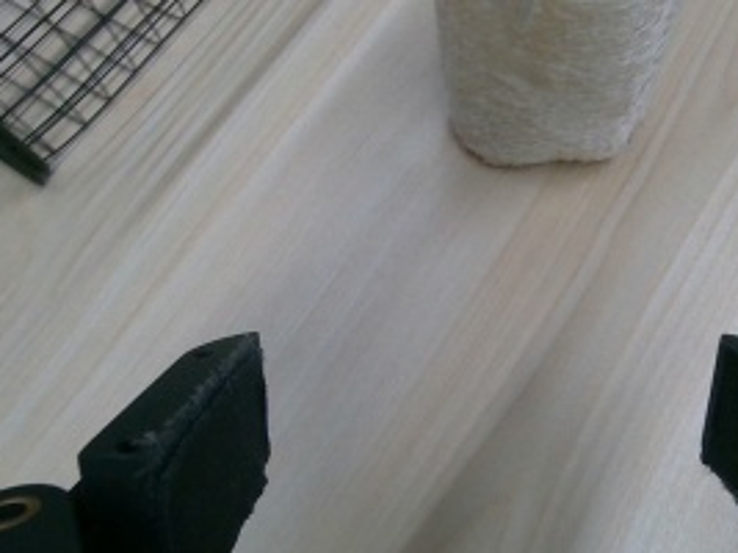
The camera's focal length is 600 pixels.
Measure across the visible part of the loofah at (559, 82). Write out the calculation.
Physical size ~ 5.4 cm
Edge pixels: (449, 82), (650, 82)
Apparent size = 650 - 449 = 201 px
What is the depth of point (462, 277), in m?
0.180
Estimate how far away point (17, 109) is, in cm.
20.3
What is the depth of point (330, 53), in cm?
20.4
